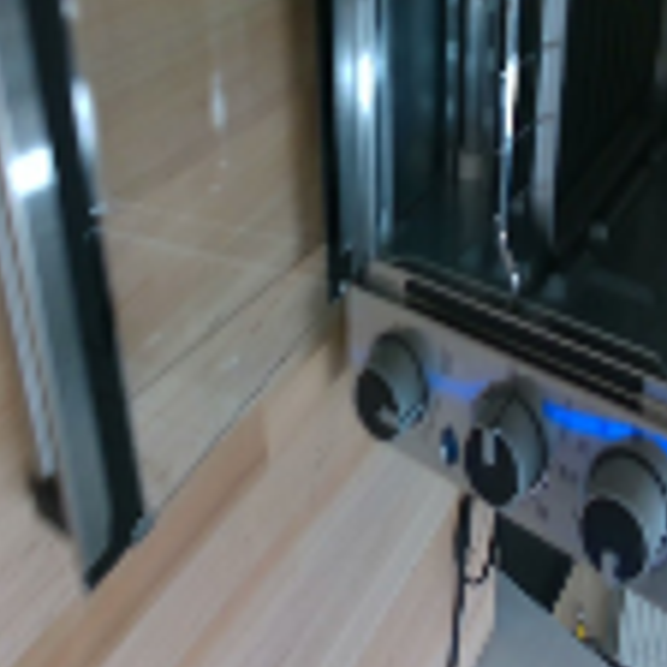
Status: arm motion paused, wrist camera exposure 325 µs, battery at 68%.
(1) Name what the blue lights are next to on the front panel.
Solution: The round control knobs.
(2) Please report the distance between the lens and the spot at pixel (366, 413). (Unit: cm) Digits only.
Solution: 38.7
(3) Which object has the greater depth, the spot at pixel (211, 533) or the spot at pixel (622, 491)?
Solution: spot at pixel (211, 533)
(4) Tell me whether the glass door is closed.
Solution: No, the glass door is open.
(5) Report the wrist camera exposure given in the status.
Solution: 325 µs
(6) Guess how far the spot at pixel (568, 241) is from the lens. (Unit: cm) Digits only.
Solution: 39.6
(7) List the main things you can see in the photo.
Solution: There is an oven with an open glass door, round control knobs, blue lights, a dark cable and a light wooden surface.
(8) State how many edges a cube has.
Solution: 12 edges
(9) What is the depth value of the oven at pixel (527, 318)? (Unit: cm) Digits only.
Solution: 35.5
